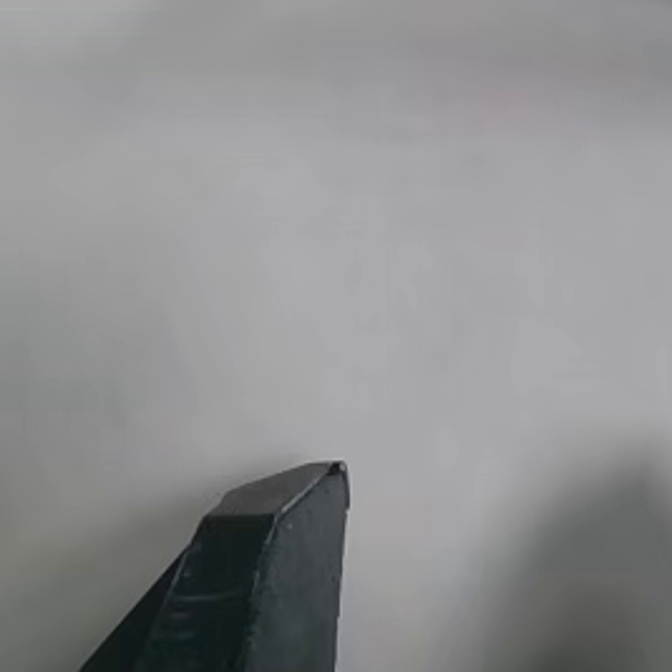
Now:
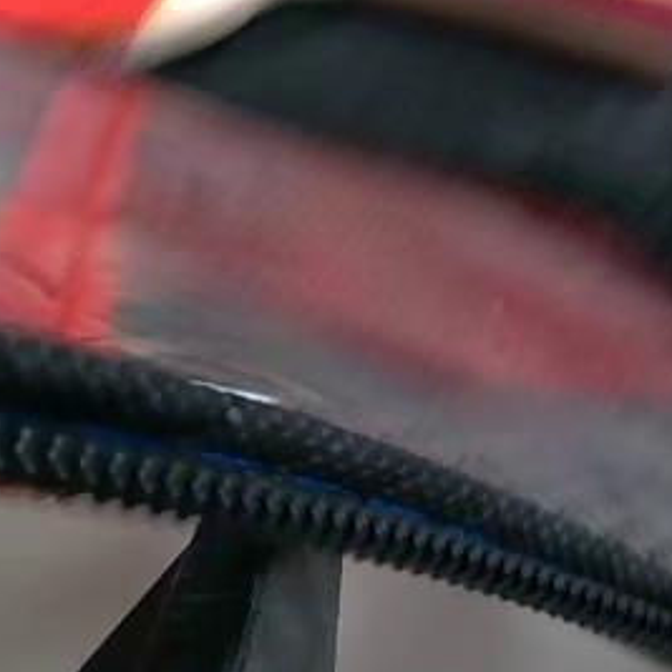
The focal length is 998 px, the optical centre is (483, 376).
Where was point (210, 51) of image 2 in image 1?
out of view
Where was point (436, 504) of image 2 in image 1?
moved
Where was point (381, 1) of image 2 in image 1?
out of view
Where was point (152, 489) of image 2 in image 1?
on the gripper
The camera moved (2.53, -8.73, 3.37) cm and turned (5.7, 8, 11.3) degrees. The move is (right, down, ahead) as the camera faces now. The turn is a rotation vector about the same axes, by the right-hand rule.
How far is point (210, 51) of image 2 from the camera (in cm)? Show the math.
In image 1: out of view, so can't triangulate
Depth ~ 18.9 cm
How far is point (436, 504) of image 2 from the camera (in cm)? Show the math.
In image 1: it moved, so can't triangulate
Depth ~ 7.7 cm
